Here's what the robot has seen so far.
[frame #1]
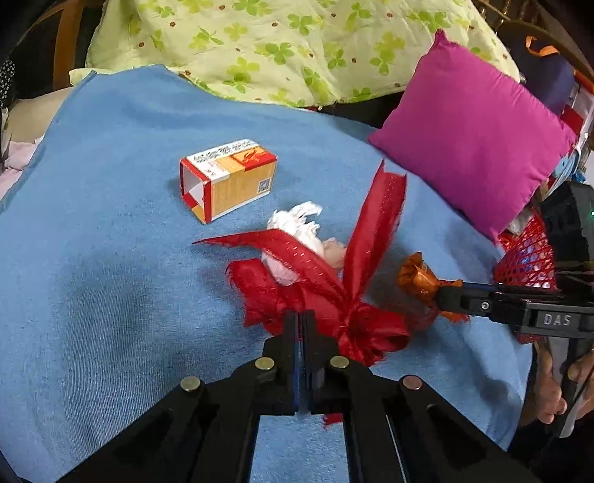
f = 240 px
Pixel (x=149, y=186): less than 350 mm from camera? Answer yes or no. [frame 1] yes
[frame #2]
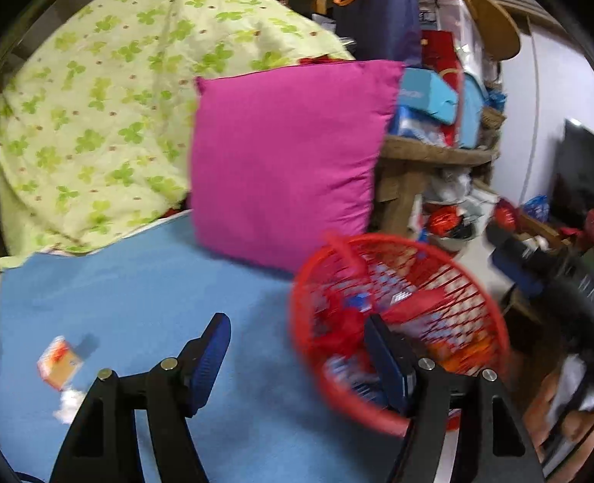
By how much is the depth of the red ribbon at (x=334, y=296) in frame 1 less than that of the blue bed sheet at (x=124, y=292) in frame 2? 239 mm
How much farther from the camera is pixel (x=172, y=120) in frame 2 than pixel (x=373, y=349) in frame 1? 500 mm
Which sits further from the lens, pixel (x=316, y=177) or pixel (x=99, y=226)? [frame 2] pixel (x=99, y=226)
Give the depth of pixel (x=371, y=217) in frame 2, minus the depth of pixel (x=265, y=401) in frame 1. 558 mm
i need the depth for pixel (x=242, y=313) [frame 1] 152 mm
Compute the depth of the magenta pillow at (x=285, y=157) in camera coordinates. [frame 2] 309 mm
